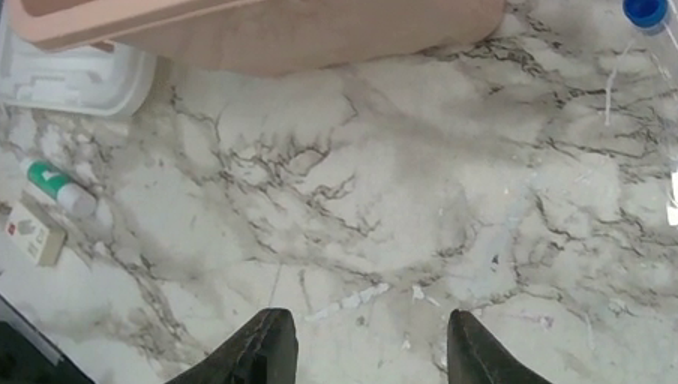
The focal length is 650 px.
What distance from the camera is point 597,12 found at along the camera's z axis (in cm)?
30.2

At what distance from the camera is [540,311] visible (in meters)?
0.297

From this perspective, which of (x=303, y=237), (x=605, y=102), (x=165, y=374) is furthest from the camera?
(x=165, y=374)

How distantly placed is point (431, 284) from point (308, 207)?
9.3cm

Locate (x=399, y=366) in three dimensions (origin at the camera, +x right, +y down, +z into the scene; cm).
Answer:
(3.2, 9.2, 33.6)

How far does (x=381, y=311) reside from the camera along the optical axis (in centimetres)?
34.7

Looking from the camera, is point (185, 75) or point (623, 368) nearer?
point (623, 368)

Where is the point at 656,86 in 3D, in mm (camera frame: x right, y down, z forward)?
(141, -47, 282)

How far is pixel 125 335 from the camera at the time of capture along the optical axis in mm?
465

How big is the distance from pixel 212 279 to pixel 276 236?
5.9 cm

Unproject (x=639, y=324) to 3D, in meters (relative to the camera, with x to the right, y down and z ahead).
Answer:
(0.131, 0.058, 0.270)

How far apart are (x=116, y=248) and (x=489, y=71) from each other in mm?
300

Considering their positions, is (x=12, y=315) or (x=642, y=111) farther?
(x=12, y=315)

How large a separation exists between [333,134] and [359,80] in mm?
34

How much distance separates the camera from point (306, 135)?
1.289 ft

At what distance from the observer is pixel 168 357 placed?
1.434ft

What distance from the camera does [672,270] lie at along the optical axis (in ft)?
0.873

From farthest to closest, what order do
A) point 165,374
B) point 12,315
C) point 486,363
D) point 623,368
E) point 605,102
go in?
point 12,315 > point 165,374 > point 605,102 > point 623,368 > point 486,363

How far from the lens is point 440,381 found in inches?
12.66

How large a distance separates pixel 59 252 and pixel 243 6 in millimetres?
337

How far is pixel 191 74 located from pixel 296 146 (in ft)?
0.362

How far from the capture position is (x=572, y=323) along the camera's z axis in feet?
0.942

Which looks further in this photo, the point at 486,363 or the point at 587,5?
the point at 587,5
